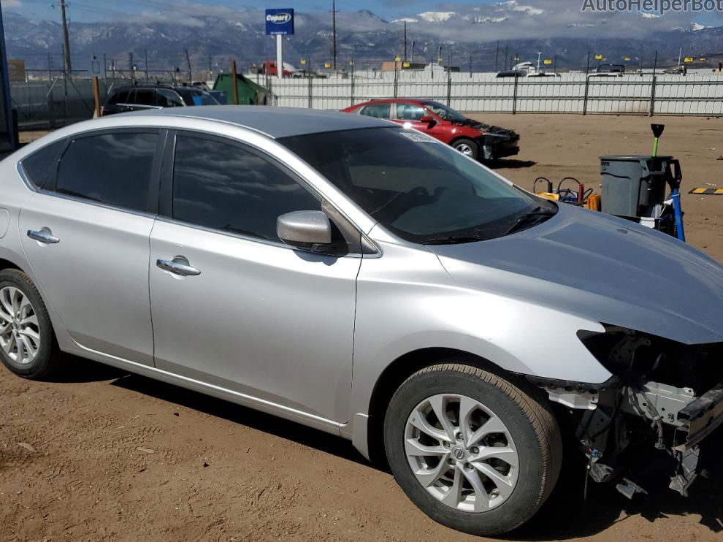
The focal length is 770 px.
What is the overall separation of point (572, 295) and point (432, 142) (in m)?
1.88

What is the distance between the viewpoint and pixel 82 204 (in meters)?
4.31

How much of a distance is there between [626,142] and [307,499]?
71.4ft

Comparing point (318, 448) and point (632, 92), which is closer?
point (318, 448)

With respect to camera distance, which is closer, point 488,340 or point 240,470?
point 488,340

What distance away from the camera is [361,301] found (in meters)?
3.31

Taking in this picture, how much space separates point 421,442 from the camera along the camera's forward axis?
3267 mm

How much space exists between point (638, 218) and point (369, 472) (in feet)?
13.0

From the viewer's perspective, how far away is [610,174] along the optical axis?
7.28m

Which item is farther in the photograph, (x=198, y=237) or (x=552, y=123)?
(x=552, y=123)

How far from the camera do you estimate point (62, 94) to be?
3088 cm

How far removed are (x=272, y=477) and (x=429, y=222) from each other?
1.45m

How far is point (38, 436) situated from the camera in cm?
412

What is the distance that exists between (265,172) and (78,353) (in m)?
1.66

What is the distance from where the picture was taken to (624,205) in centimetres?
721

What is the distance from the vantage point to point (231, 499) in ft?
11.5

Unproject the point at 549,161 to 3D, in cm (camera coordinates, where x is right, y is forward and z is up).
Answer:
(457, 1878, 267)

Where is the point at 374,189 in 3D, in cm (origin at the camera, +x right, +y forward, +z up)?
(6, 374, 40)

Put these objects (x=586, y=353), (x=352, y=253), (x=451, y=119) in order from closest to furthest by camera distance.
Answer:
(x=586, y=353) → (x=352, y=253) → (x=451, y=119)

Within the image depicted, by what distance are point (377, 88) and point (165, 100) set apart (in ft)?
55.4

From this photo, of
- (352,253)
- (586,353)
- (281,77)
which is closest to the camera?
(586,353)

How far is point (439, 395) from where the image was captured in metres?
3.13

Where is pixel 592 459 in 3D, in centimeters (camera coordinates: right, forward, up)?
(90, 298, -74)
